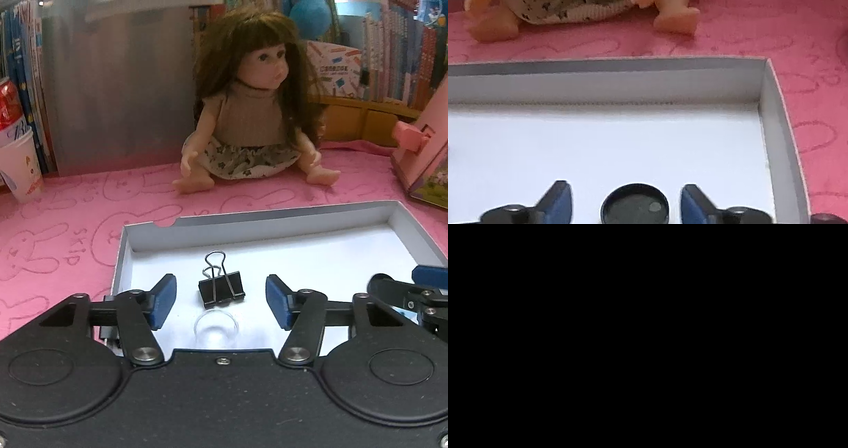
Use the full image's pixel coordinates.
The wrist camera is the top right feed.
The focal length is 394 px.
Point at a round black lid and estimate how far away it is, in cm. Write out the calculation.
Position in the image: (635, 220)
Opposite edges: (600, 215), (668, 215)
Size in pixels = 668 - 600 = 68 px
Real size ≈ 3.4 cm
Depth = focal length * real size / size in pixels = 394 * 3.4 / 68 = 19.7 cm
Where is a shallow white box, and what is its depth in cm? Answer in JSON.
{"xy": [782, 130], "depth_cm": 18.7}
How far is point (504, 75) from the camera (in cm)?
25.7
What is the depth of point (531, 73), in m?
0.254
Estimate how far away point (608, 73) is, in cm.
24.5
